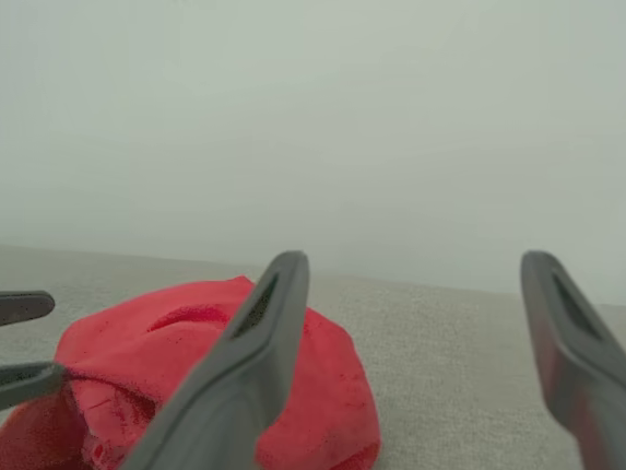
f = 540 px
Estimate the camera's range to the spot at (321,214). 0.68m.
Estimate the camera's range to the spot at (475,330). 0.40m.
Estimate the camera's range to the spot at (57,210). 0.81m.
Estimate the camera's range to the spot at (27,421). 0.20m.
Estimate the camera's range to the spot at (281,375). 0.09m.
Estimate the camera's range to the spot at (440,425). 0.30m.
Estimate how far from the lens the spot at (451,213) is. 0.63m.
